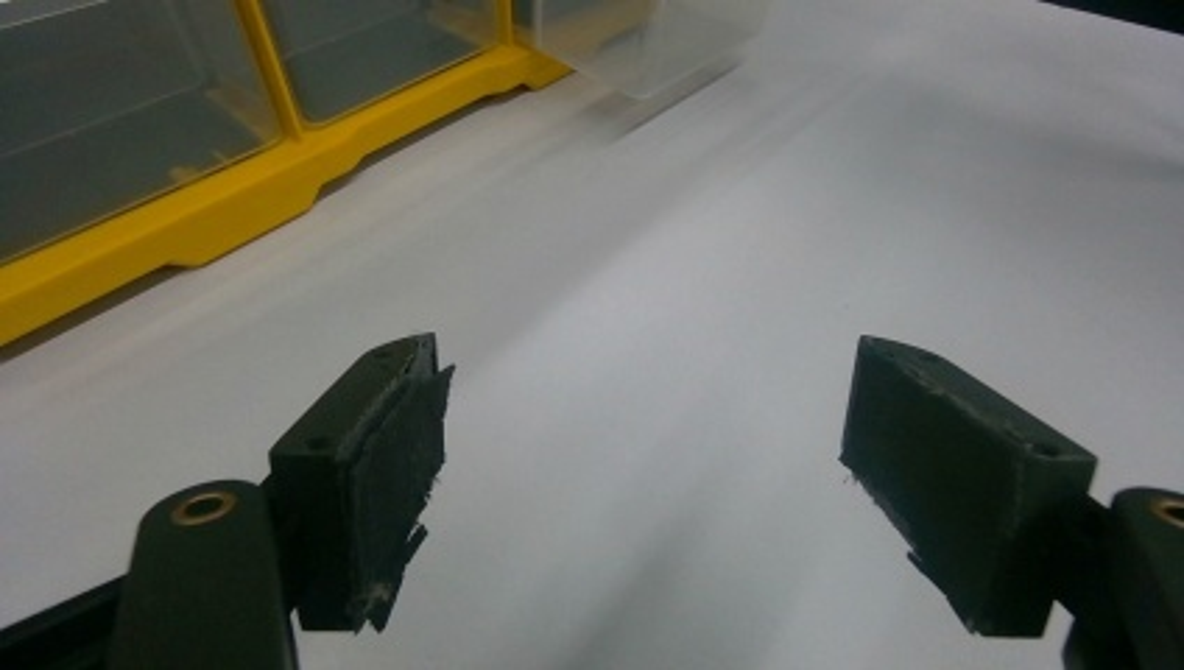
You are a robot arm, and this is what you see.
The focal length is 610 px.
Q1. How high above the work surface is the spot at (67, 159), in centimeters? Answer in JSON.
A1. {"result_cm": 4.8}

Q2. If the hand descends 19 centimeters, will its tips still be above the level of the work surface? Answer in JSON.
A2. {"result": false}

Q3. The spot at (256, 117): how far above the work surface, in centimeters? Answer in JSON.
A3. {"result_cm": 3.9}

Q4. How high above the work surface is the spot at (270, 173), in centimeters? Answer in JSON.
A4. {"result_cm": 2.4}

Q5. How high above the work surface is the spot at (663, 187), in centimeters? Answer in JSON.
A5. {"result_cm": 0.0}

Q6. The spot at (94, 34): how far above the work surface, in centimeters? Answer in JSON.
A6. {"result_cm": 8.0}

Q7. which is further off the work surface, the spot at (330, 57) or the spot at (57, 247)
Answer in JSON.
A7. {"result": "spot at (330, 57)"}

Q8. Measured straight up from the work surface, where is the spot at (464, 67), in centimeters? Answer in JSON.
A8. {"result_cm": 2.8}

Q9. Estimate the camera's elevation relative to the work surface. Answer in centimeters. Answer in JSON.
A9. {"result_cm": 16.8}

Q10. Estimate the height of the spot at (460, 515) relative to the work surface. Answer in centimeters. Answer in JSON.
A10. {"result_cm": 0.0}

